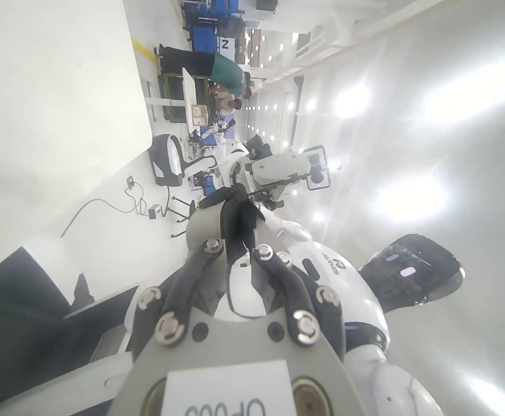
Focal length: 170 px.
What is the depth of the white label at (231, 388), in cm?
4.5
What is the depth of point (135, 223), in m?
1.832
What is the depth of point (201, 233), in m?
0.114
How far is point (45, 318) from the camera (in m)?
0.531
